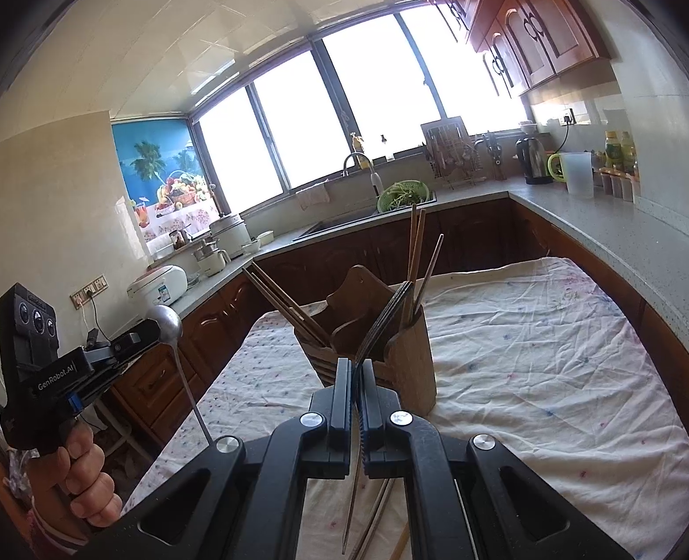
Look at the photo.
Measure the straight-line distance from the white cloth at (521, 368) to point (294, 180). About 2.131 m
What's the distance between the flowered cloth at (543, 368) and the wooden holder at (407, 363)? About 0.204 m
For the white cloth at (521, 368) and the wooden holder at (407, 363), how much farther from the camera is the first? About 0.041 m
